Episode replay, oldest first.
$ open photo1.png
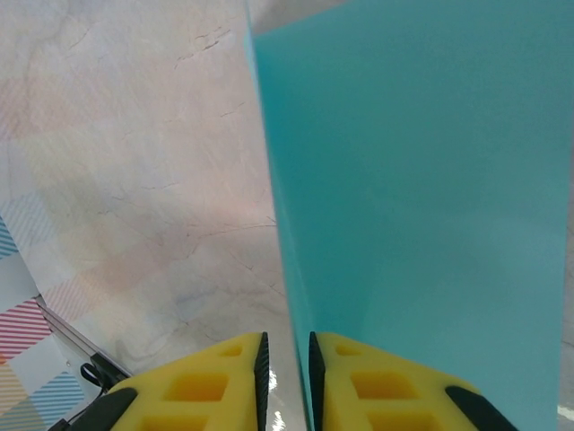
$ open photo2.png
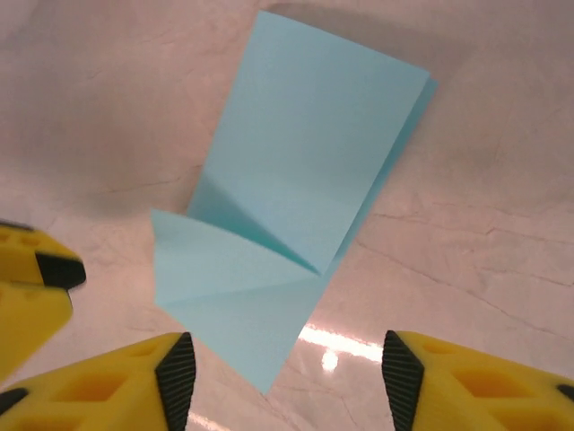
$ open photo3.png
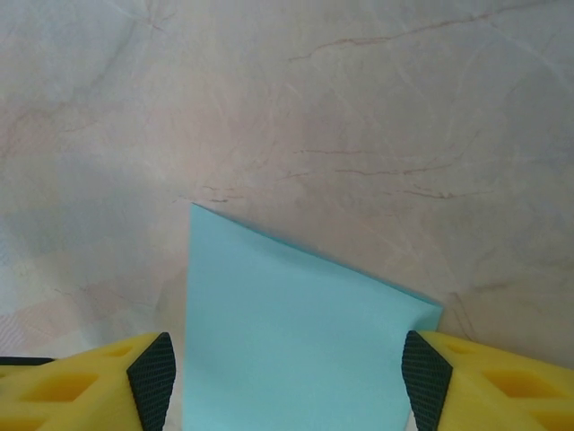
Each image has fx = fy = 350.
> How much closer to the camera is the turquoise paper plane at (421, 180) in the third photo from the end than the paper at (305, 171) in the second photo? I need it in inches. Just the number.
2.7
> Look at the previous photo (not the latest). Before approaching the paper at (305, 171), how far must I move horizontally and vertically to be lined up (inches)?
0.4 to the right, 0.5 up
